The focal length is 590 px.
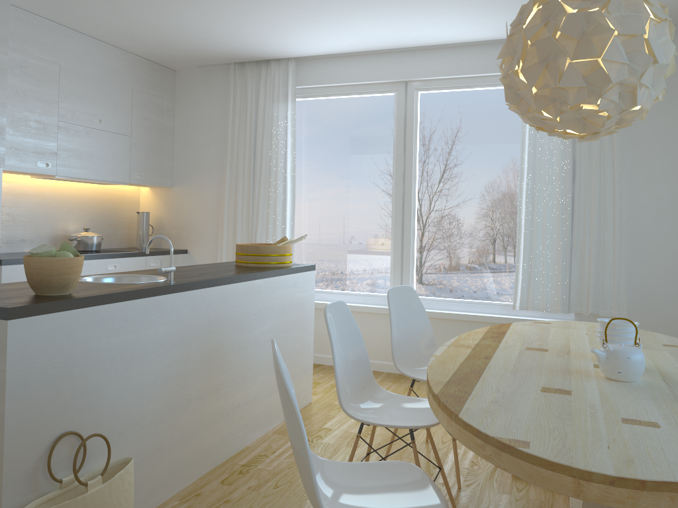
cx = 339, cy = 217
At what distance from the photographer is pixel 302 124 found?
5.36 metres

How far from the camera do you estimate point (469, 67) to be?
473 cm

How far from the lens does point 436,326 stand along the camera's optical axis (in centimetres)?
478

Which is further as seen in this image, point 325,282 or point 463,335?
point 325,282

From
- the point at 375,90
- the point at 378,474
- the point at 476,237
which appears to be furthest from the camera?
the point at 375,90

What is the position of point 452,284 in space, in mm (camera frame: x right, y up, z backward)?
(937, -554, -4836)

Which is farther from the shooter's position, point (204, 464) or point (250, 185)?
point (250, 185)

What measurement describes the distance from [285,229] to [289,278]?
5.10ft

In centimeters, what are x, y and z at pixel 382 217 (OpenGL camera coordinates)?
(37, 0, -506)

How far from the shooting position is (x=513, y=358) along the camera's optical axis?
7.53ft

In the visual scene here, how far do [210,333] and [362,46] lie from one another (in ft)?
9.50

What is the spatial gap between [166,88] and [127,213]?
127 centimetres

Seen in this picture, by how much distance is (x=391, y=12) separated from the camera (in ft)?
13.2

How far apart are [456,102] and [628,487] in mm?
3954

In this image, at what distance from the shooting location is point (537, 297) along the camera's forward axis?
4394mm

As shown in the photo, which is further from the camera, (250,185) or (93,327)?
(250,185)

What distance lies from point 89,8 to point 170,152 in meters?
1.82

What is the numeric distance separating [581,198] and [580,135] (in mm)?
2219

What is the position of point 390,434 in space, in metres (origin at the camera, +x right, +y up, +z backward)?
(0.30, -1.29, -3.47)

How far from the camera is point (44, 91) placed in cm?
434

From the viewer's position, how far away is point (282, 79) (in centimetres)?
528

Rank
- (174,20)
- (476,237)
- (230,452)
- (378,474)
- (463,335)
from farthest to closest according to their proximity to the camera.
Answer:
(476,237), (174,20), (230,452), (463,335), (378,474)

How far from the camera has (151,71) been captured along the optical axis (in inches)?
214
